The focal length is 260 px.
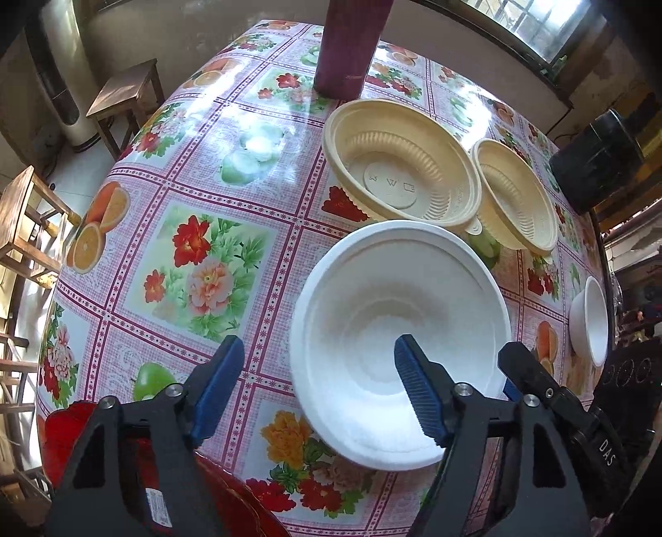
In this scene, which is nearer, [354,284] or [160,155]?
[354,284]

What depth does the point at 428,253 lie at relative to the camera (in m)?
0.161

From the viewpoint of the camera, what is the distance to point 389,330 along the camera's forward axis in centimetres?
18.3

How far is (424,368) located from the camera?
86 mm

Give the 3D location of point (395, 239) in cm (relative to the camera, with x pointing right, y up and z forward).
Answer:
(4.8, 1.9, 15.3)

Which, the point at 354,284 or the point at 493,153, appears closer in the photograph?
the point at 354,284

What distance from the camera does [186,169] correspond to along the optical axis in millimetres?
195

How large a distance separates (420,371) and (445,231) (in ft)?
0.344

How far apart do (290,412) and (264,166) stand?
199mm

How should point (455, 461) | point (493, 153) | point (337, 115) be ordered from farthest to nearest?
1. point (493, 153)
2. point (337, 115)
3. point (455, 461)

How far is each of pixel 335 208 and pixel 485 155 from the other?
0.195 meters

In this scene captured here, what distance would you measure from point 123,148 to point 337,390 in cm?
141.8

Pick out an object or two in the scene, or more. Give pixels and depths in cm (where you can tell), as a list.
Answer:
- small white bowl [590,322]
- tall maroon flask [348,46]
- large white bowl [385,314]: 18.6 cm
- black speaker [596,161]

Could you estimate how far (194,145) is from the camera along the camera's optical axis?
0.668 feet

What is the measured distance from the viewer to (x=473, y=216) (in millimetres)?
170

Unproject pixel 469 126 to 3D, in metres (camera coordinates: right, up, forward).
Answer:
(0.234, 0.224, 0.298)

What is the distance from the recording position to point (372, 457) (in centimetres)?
10.5

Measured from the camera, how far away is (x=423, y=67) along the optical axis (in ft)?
1.111
